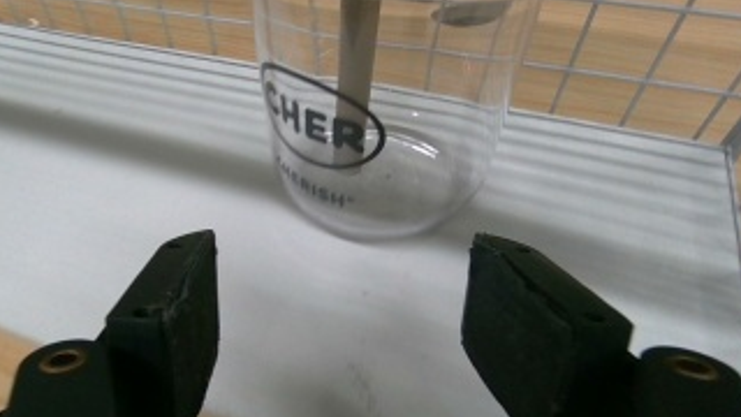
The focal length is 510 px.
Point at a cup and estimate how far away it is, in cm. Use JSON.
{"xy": [392, 52], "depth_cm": 11.1}
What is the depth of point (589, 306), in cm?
7.5
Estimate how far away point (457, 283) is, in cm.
15.5
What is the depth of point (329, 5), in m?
0.107
